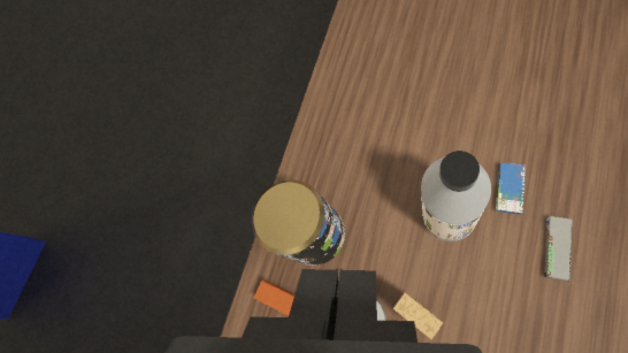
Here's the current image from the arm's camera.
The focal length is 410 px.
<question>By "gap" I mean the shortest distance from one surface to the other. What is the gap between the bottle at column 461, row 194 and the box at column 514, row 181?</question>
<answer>About 21 mm</answer>
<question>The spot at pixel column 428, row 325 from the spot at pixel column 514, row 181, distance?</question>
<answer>About 197 mm</answer>
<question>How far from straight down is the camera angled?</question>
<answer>About 24°</answer>
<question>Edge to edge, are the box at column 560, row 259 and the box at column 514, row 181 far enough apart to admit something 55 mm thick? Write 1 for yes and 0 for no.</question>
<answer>0</answer>
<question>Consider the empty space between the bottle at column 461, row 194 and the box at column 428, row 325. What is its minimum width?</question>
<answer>About 71 mm</answer>
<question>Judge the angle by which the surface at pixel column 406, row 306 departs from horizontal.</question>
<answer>About 0°</answer>
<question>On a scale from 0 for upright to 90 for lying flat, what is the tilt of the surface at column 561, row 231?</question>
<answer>About 90°</answer>
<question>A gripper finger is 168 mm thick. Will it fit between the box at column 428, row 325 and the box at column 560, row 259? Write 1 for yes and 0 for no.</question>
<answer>0</answer>
